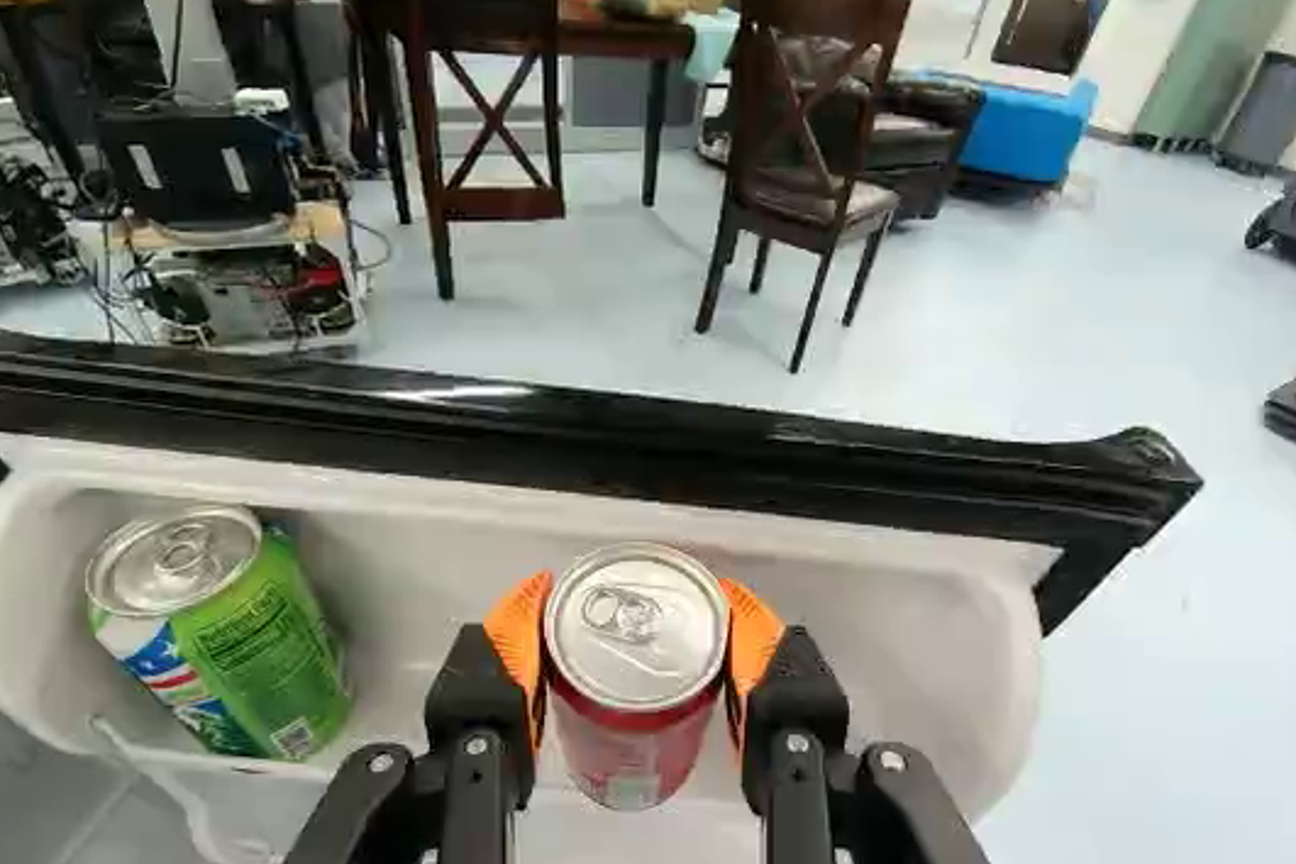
What is the real-world size of the green can at x=206, y=608 at its longest? Answer in a sentence.
Answer:
The actual length of the green can at x=206, y=608 is close to 12.1 cm.
Work out how far the red can at x=638, y=613 is from the camera's viewpoint. Answer in a sentence.
Answer:
The red can at x=638, y=613 lies at roughly 15.1 cm from the camera.
Range to the fridge at x=931, y=516? Answer in a sentence.
Answer:
The depth of the fridge at x=931, y=516 is 21.8 cm.
